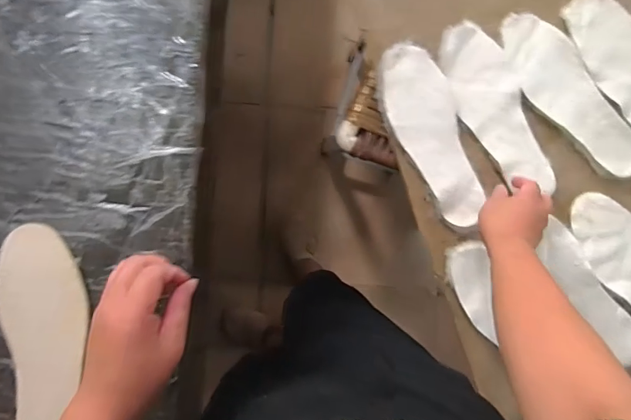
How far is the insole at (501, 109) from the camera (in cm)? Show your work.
Opposite edges: (477, 26), (544, 192)
Physical size ≈ 24.9 cm
Apparent size = √((544 − 477)² + (192 − 26)²) = 179 px
Focal length ≈ 430 px
Distance from the camera = focal length × physical size ÷ apparent size = 430 × 24.9 ÷ 179 = 59.8 cm
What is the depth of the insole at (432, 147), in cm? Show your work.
Opposite edges: (397, 43), (460, 230)
Physical size ≈ 28.0 cm
Apparent size = √((460 − 397)² + (230 − 43)²) = 197 px
Distance from the camera = focal length × physical size ÷ apparent size = 430 × 28.0 ÷ 197 = 61.1 cm
